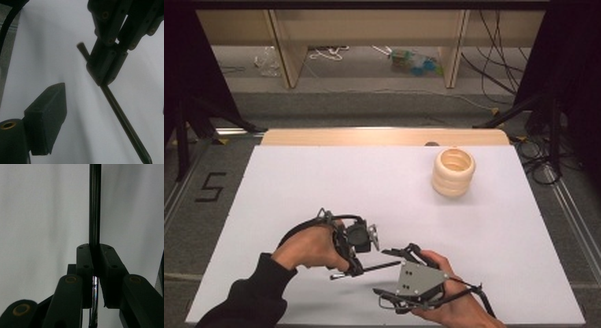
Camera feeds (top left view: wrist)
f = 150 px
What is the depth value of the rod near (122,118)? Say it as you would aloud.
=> thirteen centimetres
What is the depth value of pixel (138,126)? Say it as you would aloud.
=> nineteen centimetres
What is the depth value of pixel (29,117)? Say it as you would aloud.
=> seven centimetres
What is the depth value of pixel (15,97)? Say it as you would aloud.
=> seventeen centimetres
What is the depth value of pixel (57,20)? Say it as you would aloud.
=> twenty-nine centimetres
